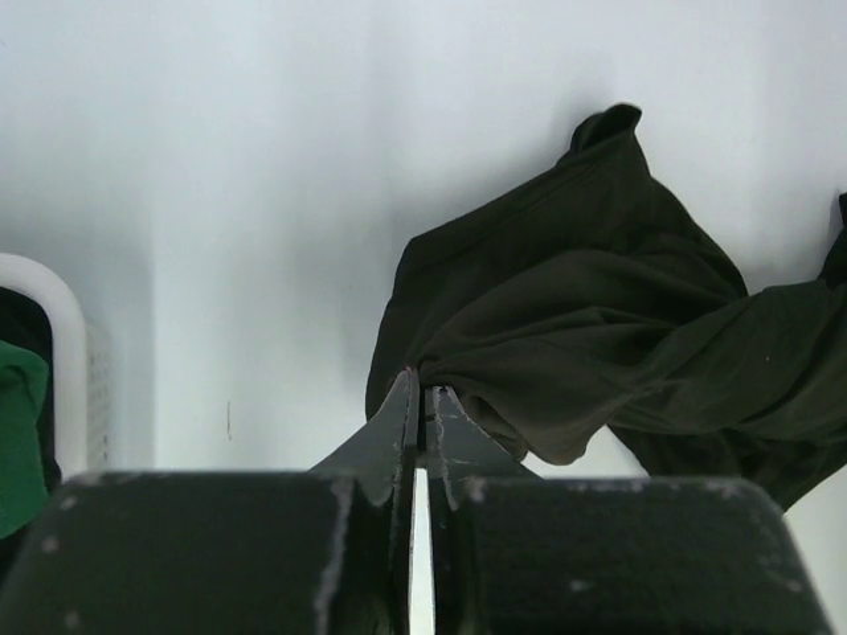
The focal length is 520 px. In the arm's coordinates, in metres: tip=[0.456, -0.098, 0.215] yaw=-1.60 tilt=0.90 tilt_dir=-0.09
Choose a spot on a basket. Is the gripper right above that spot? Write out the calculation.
Basket: pixel (81, 349)
Spot straight below the gripper: (403, 355)
Error right in the image ≈ -0.150 m
Error up in the image ≈ 0.008 m
Image right, in the arm's axes = (cos(yaw), sin(yaw)) = (cos(-1.60), sin(-1.60)) = (-0.029, -1.000)
Image up, in the arm's axes = (-sin(yaw), cos(yaw)) = (1.000, -0.029)
Move = error right × image right + error up × image up = -0.150 × (-0.029, -1.000) + 0.008 × (1.000, -0.029) = (0.012, 0.150) m
Goal = tip + move = (0.456, -0.098) + (0.012, 0.150) = (0.468, 0.052) m
Length of the move = √(0.012² + 0.150²) = 0.150 m
Lined up (within 0.02 m)? 0.150 ≥ 0.02, so no
